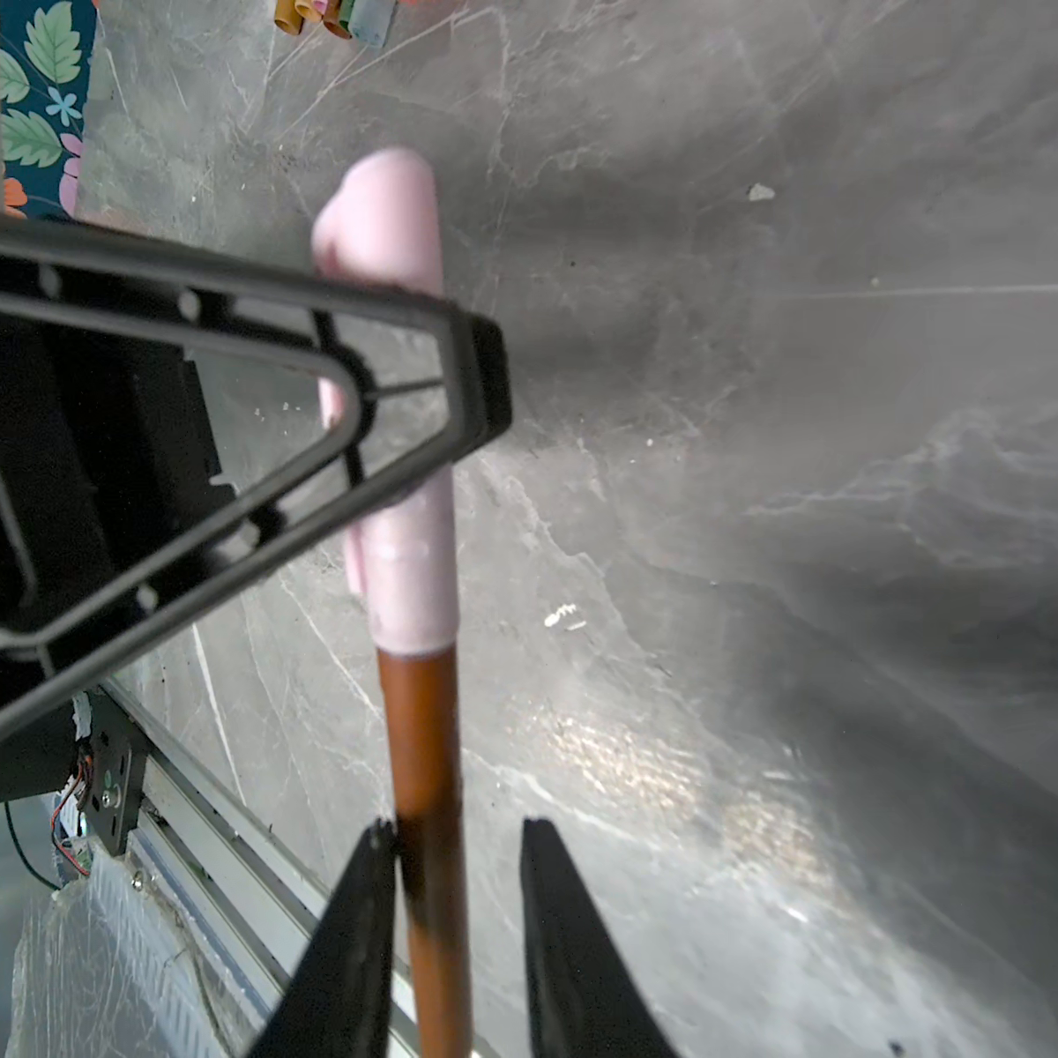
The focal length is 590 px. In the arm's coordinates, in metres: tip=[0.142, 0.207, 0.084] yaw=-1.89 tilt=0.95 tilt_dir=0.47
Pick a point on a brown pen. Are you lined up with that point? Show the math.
Brown pen: pixel (424, 732)
Where the gripper would land if it went straight down: (447, 850)
Gap right in the image ≈ 0.007 m, after correcting for the viewing angle (in raw pixels, the point is left of the landing spot)
Gap up in the image ≈ 0.019 m
Image right, in the arm's axes = (cos(yaw), sin(yaw)) = (cos(-1.89), sin(-1.89)) = (-0.314, -0.949)
Image up, in the arm's axes = (-sin(yaw), cos(yaw)) = (0.949, -0.314)
Move = gap right · image right + gap up · image up = 0.007 · (-0.314, -0.949) + 0.019 · (0.949, -0.314) = (0.016, -0.013) m
Target = tip + move = (0.142, 0.207) + (0.016, -0.013) = (0.158, 0.194) m
Length of the move = √(0.016² + (-0.013)²) = 0.021 m
Lined up (within 0.02 m)? 0.021 ≥ 0.02, so no
